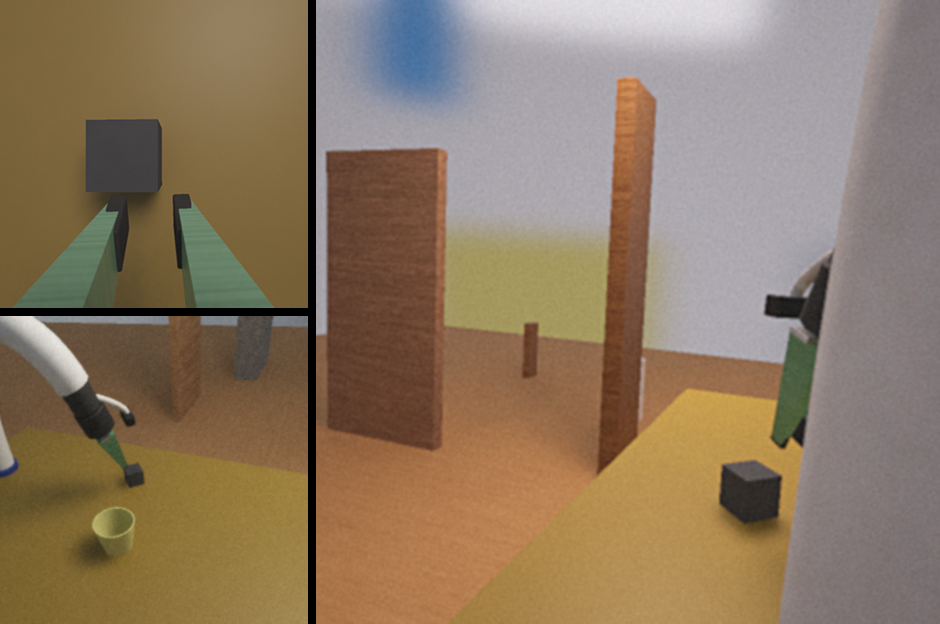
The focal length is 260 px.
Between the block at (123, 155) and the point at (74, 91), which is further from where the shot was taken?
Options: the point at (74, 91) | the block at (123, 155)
the point at (74, 91)

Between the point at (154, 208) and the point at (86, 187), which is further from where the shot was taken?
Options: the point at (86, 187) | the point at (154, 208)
the point at (154, 208)

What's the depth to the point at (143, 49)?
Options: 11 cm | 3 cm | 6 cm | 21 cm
21 cm

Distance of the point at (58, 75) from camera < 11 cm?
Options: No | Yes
No

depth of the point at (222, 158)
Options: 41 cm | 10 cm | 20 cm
20 cm

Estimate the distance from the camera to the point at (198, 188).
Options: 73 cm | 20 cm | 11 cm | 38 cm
20 cm

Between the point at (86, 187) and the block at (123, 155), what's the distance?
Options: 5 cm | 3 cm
3 cm

